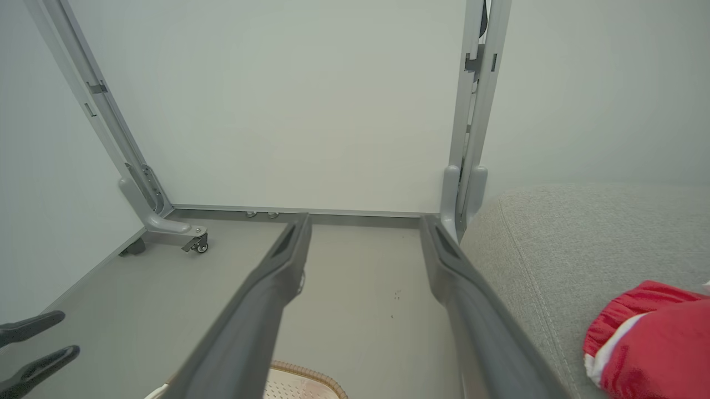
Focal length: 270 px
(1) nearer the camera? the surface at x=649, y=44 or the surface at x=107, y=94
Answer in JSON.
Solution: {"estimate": "surface at x=649, y=44"}
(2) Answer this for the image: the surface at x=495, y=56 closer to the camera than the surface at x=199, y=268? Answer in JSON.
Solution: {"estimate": true}
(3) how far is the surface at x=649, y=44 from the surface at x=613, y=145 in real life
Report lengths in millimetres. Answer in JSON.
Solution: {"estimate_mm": 213}
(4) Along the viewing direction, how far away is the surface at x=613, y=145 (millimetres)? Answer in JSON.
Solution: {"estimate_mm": 609}
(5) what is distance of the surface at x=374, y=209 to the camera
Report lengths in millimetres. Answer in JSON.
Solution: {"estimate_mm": 830}
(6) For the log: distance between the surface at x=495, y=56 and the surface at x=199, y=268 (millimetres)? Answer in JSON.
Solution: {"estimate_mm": 942}
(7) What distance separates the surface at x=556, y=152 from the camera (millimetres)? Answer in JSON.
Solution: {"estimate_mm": 644}
